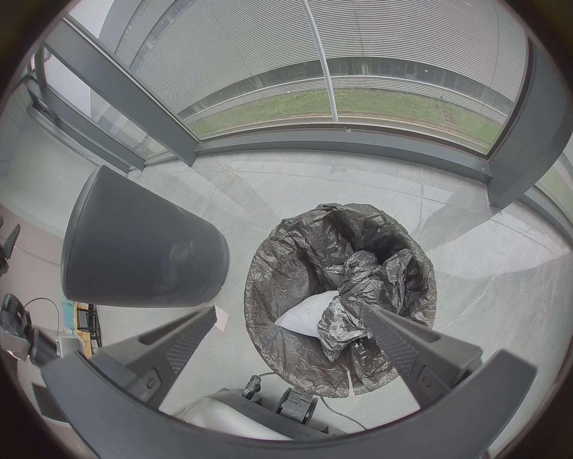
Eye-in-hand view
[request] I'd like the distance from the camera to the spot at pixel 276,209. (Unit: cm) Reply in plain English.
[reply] The spot at pixel 276,209 sits 48.8 centimeters from the camera.
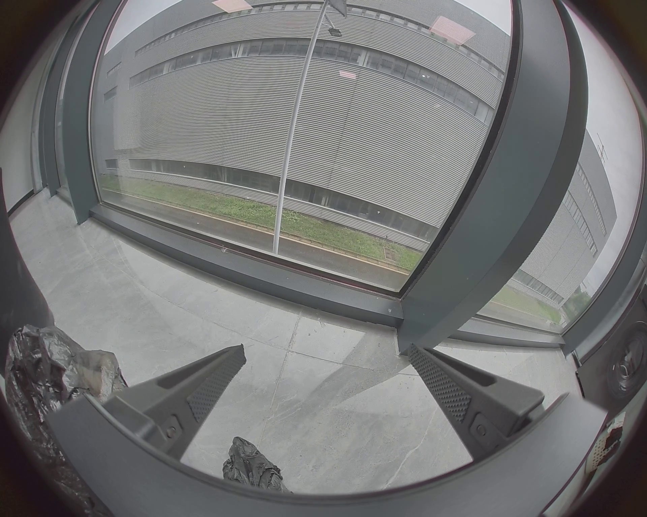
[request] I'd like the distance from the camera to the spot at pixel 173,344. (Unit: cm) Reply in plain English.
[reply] The spot at pixel 173,344 sits 26.4 centimeters from the camera.
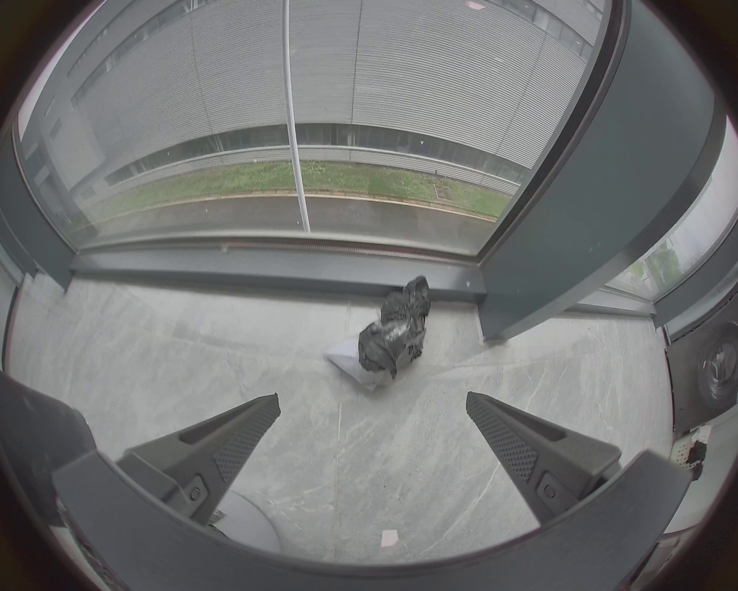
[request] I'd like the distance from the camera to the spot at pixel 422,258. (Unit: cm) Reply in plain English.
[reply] The spot at pixel 422,258 sits 37.6 centimeters from the camera.
